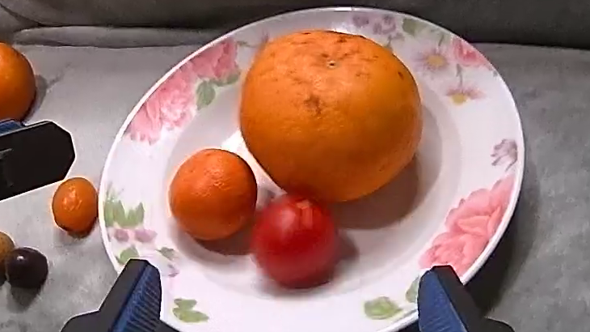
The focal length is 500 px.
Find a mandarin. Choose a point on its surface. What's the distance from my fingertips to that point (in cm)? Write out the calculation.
Where the fingertips would meet: pixel (290, 281), depth ≈ 12.9 cm
Mandarin: pixel (212, 193), depth ≈ 19.0 cm
Ahead = object depth − fingertip depth = 19.0 − 12.9 = 6.1 cm
Right of the fingertips ≈ -3.0 cm
Down from the fingertips ≈ -1.8 cm
Straight-line distance = √(ahead² + right² + down²) = √(6.1² + (-3.0)² + (-1.8)²) = 7.0 cm
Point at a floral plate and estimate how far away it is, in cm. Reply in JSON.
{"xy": [476, 86], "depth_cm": 20.1}
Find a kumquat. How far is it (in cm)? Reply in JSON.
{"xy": [73, 204], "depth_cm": 22.8}
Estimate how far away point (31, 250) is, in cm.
21.9
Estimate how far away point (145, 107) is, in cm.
24.1
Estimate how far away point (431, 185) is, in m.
0.199
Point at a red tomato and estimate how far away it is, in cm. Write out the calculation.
Location: (295, 239)
Opposite edges: (253, 227), (338, 261)
Apparent size = √((338 − 253)² + (261 − 227)²) = 92 px
Actual size ≈ 3.4 cm
Distance from the camera = focal length × actual size ÷ apparent size = 500 × 3.4 ÷ 92 = 18.5 cm
